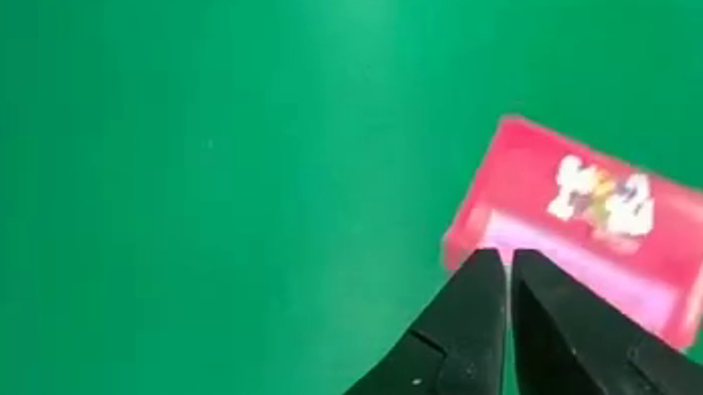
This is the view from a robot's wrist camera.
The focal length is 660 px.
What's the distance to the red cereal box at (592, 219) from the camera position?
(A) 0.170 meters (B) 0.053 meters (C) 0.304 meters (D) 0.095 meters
(A) 0.170 meters
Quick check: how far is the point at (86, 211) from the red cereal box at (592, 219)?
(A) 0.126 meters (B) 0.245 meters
(B) 0.245 meters
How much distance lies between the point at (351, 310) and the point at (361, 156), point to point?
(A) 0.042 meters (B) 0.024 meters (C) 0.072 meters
(C) 0.072 meters
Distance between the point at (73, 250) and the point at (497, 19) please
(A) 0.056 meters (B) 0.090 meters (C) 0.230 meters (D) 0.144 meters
(C) 0.230 meters
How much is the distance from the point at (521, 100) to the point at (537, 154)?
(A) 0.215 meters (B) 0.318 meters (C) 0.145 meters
(C) 0.145 meters
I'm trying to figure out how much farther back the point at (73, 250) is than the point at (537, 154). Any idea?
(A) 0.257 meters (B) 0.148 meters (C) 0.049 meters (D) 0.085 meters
(B) 0.148 meters
